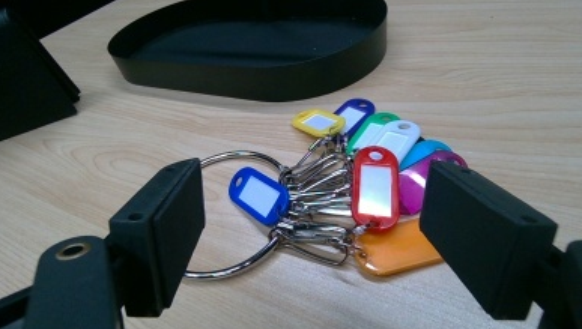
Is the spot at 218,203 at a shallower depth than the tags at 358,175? no
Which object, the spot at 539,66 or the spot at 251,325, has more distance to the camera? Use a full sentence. Looking at the spot at 539,66 and the spot at 251,325, the one further back is the spot at 539,66.
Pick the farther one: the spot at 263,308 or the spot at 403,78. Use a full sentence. Between the spot at 263,308 and the spot at 403,78, the object deeper in the scene is the spot at 403,78.
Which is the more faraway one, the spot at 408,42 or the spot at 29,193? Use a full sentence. Ranking the spot at 408,42 and the spot at 29,193 by depth, the farther comes out as the spot at 408,42.
